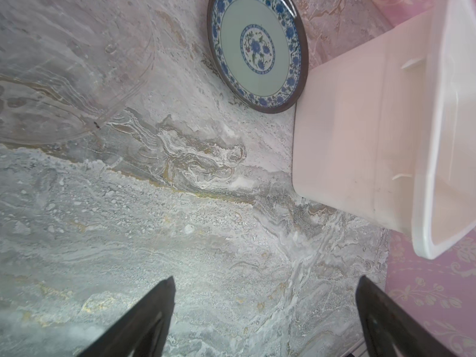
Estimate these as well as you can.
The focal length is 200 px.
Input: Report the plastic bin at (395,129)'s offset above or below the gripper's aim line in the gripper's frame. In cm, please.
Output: The up/down move of the end effector in its own frame that lines it up with the plastic bin at (395,129) is 3.8 centimetres up.
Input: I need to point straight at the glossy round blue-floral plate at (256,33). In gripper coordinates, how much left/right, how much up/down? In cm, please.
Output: Move the gripper 0.7 centimetres to the left and 12.0 centimetres up.
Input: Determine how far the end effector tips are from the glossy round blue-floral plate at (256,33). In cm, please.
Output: Close to 27.2 centimetres.
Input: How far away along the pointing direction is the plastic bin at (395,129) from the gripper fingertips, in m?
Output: 0.121 metres along the approach axis.
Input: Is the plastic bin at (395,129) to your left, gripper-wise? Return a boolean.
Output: False
